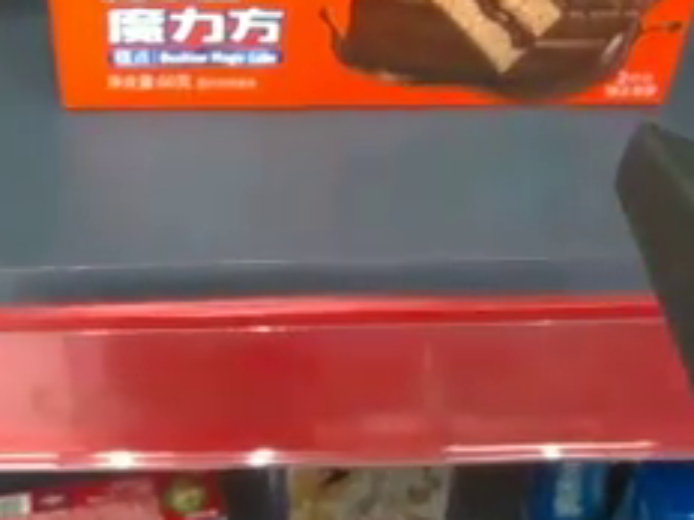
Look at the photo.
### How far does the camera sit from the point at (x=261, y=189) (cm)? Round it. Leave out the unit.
26

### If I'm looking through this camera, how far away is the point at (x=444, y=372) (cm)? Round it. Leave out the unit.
24

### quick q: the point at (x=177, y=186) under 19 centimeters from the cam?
No.

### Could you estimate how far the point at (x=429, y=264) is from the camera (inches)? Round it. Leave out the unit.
9

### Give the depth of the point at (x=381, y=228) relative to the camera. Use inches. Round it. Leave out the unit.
10

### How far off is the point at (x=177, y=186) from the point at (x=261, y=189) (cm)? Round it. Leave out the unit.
2

